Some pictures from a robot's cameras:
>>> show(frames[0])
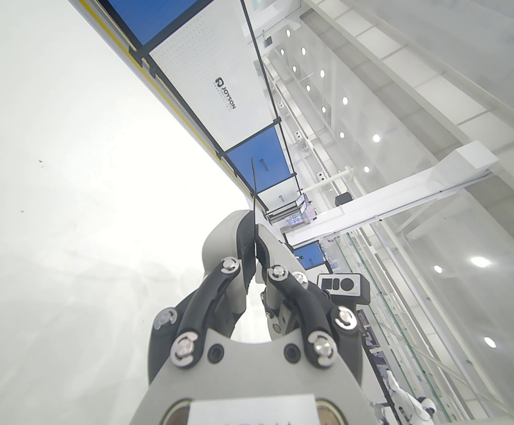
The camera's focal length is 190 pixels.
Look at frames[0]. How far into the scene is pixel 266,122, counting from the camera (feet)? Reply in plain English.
Maybe 7.9 feet.
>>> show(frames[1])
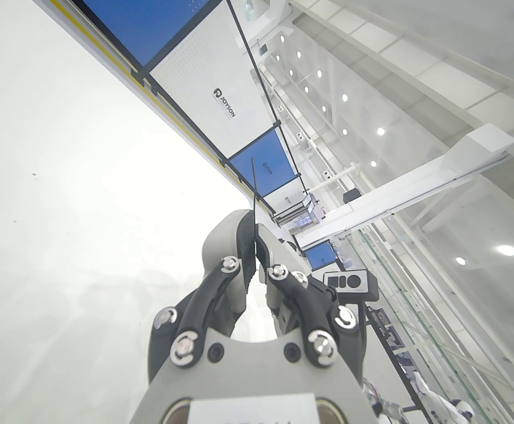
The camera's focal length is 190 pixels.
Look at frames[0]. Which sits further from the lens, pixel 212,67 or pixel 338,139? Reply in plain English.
The farther one is pixel 338,139.
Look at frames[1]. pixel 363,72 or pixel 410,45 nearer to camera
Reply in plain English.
That's pixel 410,45.
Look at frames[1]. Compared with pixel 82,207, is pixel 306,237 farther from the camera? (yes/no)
Yes
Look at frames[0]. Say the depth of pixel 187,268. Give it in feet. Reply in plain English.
It's about 0.9 feet away.
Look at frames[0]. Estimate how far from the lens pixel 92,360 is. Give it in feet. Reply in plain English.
Estimated at 0.4 feet.
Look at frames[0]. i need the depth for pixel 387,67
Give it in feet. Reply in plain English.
It's about 9.6 feet away.
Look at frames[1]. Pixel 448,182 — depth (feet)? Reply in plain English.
8.1 feet from the camera.
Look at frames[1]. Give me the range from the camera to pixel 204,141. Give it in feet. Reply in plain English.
Somewhere near 7.8 feet.
